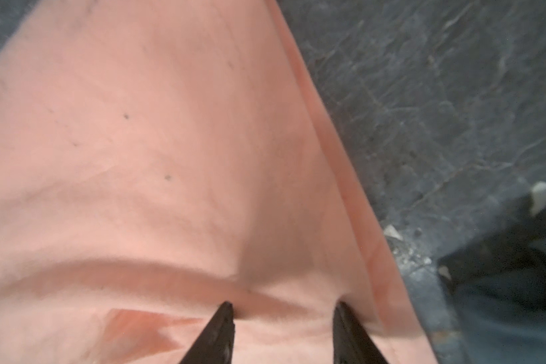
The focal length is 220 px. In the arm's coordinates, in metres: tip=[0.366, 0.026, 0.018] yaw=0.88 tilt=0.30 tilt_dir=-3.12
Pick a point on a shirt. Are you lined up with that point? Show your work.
Shirt: at (133, 141)
Going straight down, the gripper lands at: (283, 306)
Offset right in the picture: about -0.058 m
Offset up in the picture: about 0.067 m
Picture right, in the arm's axes = (cos(yaw), sin(yaw)) = (cos(0.88), sin(0.88)) = (0.637, 0.771)
Picture up, in the arm's axes = (-sin(yaw), cos(yaw)) = (-0.771, 0.637)
Move = offset right * picture right + offset up * picture up = -0.058 * (0.637, 0.771) + 0.067 * (-0.771, 0.637) = (-0.089, -0.002) m
Target = tip + move = (0.366, 0.026) + (-0.089, -0.002) = (0.277, 0.024) m
Distance to move = sqrt((-0.089)^2 + (-0.002)^2) = 0.089 m
Lined up (within 0.02 m)? 0.089 >= 0.02, so no
